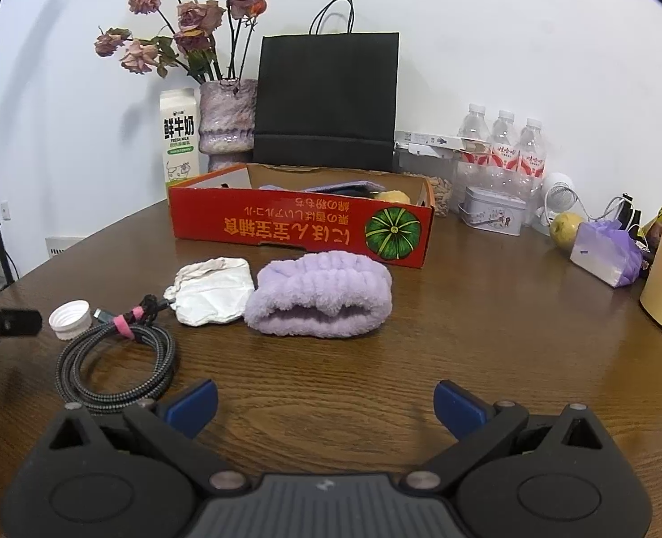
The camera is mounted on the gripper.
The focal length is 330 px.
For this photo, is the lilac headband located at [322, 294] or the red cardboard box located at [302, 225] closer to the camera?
the lilac headband
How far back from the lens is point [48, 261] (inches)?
13.8 in
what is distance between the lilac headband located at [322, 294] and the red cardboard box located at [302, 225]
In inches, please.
6.8 in
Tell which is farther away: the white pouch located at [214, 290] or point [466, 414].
the white pouch located at [214, 290]
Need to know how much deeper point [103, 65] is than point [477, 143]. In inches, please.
6.7 in
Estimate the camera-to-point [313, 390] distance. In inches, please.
7.4 in
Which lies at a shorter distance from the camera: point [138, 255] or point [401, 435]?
point [401, 435]
